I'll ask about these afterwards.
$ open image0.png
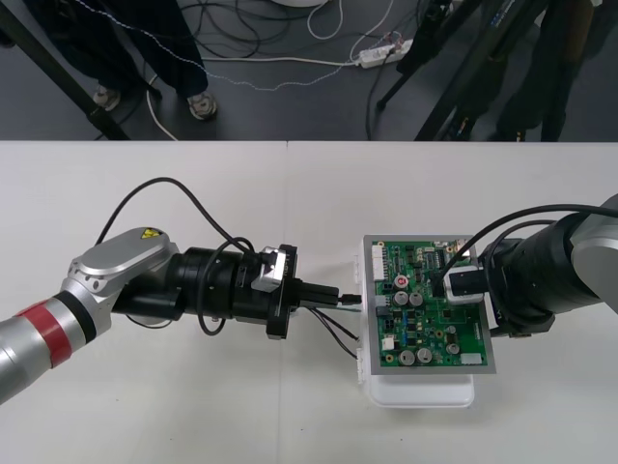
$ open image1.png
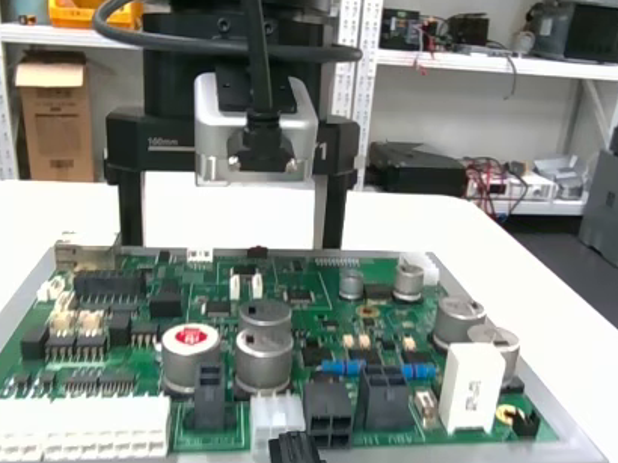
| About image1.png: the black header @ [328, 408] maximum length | 0.020 meters. |
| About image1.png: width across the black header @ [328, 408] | 0.013 meters. |
